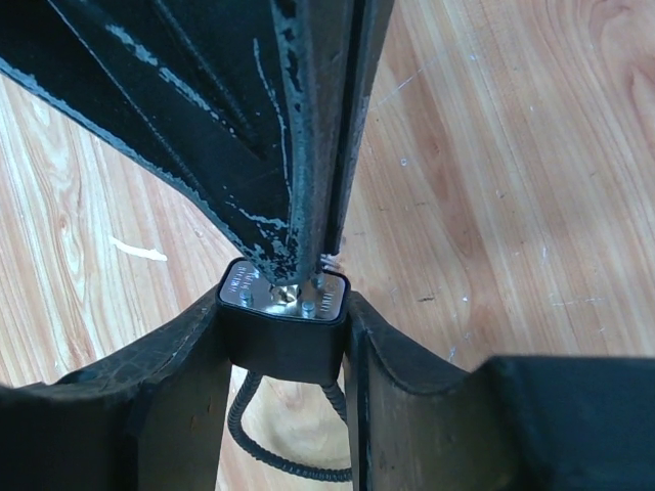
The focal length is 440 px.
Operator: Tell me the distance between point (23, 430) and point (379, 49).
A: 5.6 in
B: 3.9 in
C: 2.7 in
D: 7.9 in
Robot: C
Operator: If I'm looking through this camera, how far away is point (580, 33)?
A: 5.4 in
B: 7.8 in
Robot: B
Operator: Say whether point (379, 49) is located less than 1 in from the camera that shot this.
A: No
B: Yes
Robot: A
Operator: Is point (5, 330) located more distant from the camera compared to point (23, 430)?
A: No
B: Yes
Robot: B
